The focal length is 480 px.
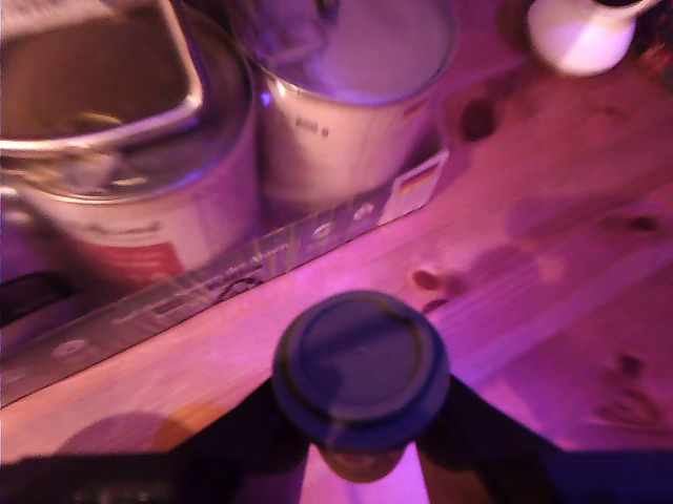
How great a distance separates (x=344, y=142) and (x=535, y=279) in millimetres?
164

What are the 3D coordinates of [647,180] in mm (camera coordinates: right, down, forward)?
(224, -52, 344)

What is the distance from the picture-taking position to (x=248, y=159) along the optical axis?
0.630ft

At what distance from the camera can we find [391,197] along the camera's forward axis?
0.271 m

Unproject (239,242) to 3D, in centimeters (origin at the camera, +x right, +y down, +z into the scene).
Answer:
(-4.6, -0.5, 23.1)

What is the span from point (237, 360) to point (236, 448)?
179 mm

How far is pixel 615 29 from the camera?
0.346m

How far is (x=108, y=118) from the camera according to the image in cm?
15.8

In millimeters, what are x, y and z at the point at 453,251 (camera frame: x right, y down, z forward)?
(74, 0, 300)

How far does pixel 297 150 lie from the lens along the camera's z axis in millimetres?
213

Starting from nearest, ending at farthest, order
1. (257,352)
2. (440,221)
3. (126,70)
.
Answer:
1. (126,70)
2. (257,352)
3. (440,221)

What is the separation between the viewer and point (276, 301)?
0.273 meters

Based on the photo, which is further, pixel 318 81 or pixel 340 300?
pixel 318 81

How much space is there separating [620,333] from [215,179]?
0.833ft

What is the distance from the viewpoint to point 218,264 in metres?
0.224

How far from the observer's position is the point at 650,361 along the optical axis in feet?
0.923

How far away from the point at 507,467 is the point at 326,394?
0.029 meters

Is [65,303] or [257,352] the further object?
[257,352]

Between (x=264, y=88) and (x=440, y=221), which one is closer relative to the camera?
(x=264, y=88)

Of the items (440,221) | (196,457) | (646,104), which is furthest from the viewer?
(646,104)

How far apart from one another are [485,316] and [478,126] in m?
0.147

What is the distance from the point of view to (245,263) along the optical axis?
0.787 ft

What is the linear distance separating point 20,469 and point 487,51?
0.410 meters
